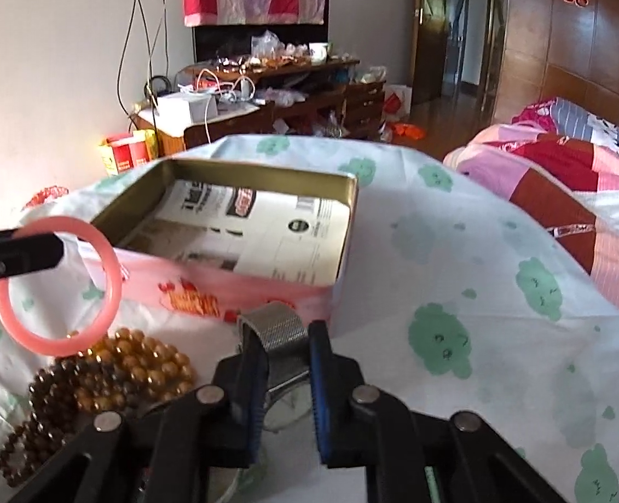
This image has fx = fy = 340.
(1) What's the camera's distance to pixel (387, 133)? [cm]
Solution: 213.5 cm
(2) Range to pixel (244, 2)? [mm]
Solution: 1221 mm
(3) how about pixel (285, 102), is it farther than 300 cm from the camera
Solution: No
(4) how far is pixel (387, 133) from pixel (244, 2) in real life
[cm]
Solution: 127.7 cm
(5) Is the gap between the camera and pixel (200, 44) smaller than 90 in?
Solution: Yes
